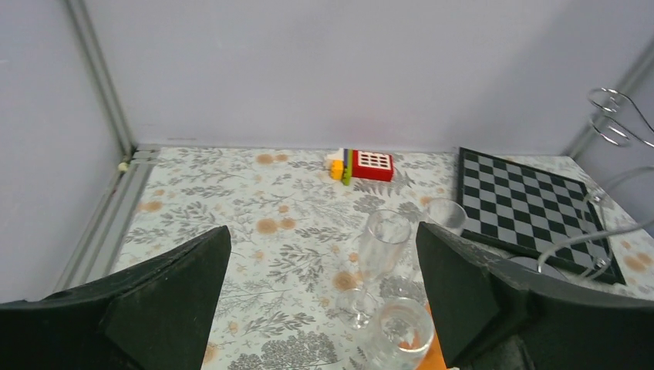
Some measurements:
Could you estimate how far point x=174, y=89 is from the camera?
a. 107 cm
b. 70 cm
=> b
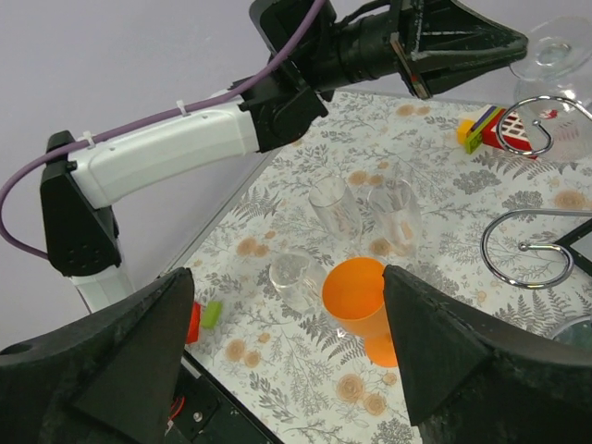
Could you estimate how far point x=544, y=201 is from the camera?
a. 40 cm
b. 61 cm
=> b
